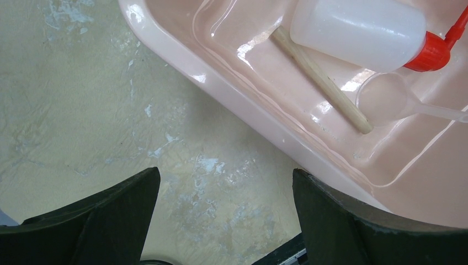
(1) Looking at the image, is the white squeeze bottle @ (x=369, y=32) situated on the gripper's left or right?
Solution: Right, I think.
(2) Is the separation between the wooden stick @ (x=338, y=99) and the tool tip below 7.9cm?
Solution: no
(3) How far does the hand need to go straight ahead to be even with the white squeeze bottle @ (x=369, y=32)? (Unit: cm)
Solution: Still 11.4cm.
